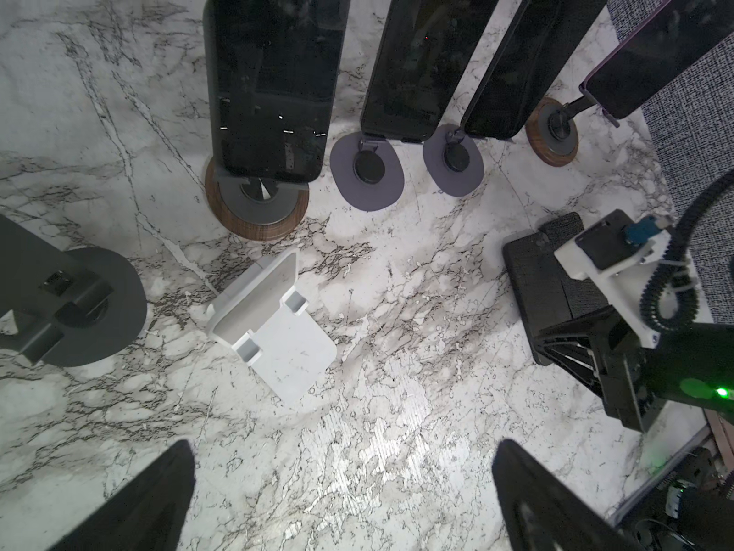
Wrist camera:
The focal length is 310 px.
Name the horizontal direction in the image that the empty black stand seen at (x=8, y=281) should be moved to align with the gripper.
Right.
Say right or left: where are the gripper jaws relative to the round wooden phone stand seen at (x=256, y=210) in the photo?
Right.
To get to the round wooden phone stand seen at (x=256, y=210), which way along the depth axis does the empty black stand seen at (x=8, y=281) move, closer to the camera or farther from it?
Farther.
